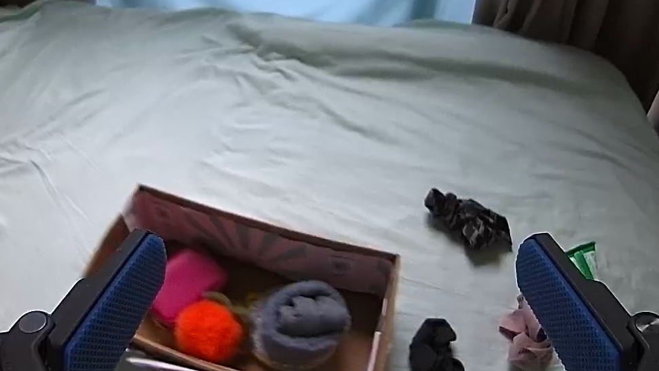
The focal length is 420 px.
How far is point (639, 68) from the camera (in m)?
0.828
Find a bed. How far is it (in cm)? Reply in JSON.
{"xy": [274, 107], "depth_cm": 77.2}
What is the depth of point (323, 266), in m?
0.456
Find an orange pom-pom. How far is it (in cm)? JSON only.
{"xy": [206, 327], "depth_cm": 39.0}
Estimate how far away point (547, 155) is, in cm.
65.8
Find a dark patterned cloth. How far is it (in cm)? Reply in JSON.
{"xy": [469, 219], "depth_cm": 54.5}
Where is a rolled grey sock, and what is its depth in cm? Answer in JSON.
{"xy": [301, 319], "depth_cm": 38.2}
